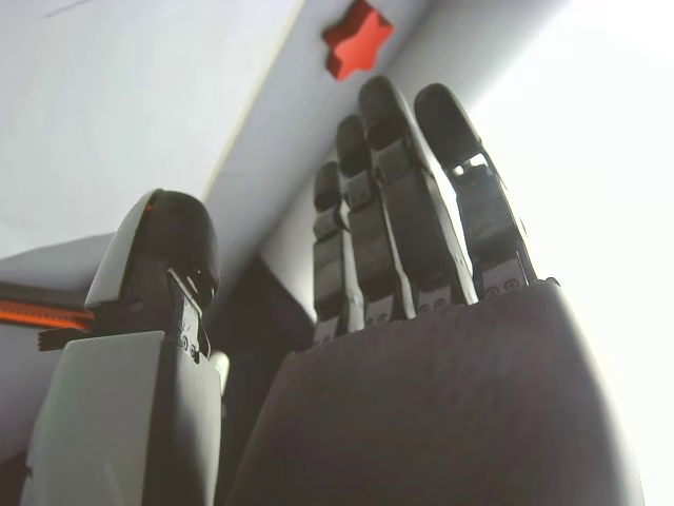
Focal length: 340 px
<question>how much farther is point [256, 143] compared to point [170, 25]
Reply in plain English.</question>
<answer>Looks like 14.8 centimeters.</answer>
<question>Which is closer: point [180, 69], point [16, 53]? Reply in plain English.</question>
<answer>Point [16, 53] sits closer.</answer>
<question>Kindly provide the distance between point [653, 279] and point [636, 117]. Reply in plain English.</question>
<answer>Approximately 18.2 centimeters.</answer>
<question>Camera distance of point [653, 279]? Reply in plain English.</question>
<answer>Around 38.0 centimeters.</answer>
